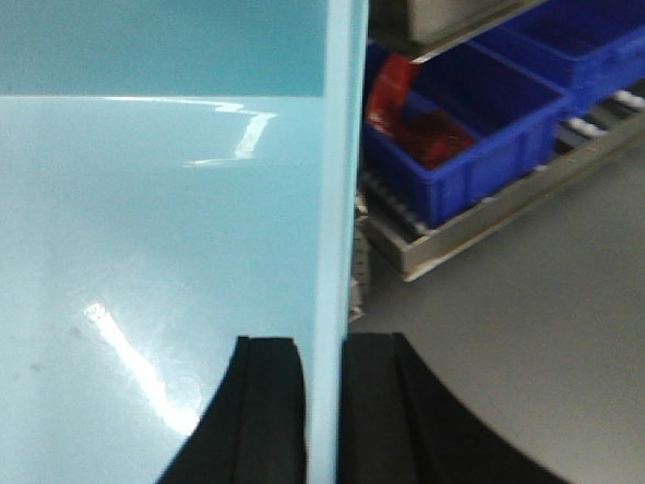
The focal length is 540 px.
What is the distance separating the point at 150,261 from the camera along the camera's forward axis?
0.690 ft

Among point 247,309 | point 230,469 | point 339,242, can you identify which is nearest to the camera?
point 230,469

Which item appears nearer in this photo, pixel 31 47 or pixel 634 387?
pixel 31 47

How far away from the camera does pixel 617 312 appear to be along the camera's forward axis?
1034 millimetres

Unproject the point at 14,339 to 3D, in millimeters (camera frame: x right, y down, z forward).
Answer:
(-118, 38, 209)

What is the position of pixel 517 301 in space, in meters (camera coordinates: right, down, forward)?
(0.368, 0.112, 1.029)

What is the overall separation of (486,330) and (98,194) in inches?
35.96

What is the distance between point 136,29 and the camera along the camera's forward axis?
215mm

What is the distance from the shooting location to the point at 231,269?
0.21 metres

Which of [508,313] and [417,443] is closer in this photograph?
[417,443]

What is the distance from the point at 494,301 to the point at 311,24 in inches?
35.43

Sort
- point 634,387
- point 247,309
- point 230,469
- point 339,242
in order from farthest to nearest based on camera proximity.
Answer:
point 634,387 > point 247,309 > point 339,242 > point 230,469

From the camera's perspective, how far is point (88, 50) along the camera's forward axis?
217 millimetres

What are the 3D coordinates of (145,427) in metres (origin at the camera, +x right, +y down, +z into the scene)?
(-0.063, 0.067, 0.195)

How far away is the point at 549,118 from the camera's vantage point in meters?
1.17

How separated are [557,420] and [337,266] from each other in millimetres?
1023

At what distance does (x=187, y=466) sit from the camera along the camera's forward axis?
0.07 meters

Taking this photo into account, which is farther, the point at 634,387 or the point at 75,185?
the point at 634,387

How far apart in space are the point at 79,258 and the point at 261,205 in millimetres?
75

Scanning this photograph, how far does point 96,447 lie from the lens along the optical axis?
19.6cm

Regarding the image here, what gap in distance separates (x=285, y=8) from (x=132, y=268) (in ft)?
0.38

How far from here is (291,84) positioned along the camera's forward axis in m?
0.23

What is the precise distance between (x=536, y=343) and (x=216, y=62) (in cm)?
95.3
